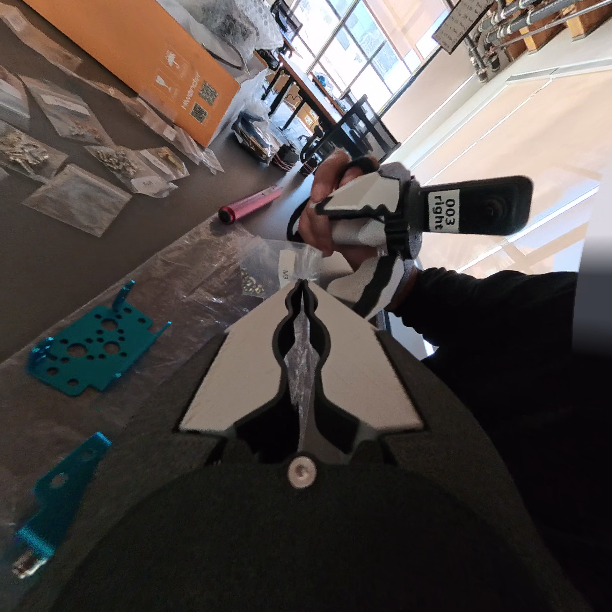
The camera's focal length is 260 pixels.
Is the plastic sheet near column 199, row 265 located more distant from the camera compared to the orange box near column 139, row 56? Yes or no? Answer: No
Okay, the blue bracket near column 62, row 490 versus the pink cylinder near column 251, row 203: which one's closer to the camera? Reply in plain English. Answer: The blue bracket, it seems.
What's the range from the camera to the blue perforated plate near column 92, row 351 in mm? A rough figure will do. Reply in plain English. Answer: The blue perforated plate near column 92, row 351 sits about 139 mm away.
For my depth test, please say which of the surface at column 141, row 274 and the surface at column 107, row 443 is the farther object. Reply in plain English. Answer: Farther: the surface at column 141, row 274
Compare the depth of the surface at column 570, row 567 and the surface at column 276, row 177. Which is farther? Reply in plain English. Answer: The surface at column 276, row 177 is more distant.
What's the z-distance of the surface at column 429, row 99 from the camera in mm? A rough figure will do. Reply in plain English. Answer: Maybe 4794 mm.
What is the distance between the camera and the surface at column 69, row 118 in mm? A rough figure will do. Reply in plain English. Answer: Roughly 211 mm from the viewpoint.
